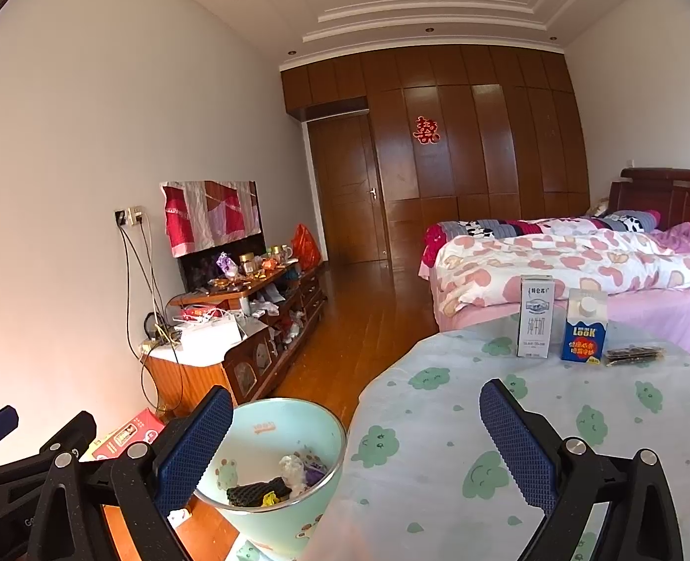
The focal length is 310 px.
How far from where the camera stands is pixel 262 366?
4.647 ft

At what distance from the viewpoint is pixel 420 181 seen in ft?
10.836

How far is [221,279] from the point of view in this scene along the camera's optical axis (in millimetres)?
1556

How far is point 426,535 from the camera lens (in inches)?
7.25

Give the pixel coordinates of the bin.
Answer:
[308,524]

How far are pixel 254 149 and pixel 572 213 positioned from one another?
3.689m

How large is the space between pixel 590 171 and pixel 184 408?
4.576m

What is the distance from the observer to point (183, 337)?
104.8 centimetres

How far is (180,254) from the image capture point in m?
1.287

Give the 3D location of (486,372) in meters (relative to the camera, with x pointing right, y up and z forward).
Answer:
(0.213, -0.136, 0.409)

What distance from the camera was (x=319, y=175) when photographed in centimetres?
407.0

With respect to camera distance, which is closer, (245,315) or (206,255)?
(245,315)

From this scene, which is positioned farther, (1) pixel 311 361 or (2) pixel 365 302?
(2) pixel 365 302

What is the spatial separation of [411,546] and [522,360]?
34.7 centimetres

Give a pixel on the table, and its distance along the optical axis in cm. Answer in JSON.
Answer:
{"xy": [423, 502], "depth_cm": 21.9}

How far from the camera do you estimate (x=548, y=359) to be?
401mm

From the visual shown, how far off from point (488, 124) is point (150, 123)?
3.318m

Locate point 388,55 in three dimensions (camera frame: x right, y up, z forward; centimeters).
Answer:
(49.3, 270.3, 290.8)

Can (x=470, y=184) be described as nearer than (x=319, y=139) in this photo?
Yes
